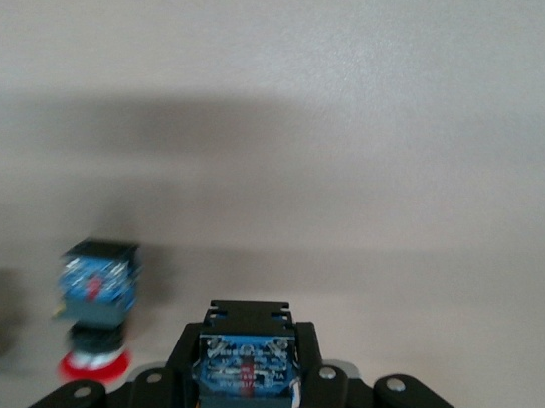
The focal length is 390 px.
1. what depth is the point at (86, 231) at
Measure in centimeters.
23.1 cm.
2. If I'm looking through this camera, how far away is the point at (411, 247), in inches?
Maybe 9.4 in.
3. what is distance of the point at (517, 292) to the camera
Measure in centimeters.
It's about 24.8 cm away.
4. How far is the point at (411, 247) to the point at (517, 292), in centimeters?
It comes to 8.1 cm.
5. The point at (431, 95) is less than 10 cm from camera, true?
no
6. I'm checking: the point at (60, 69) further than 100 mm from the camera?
yes
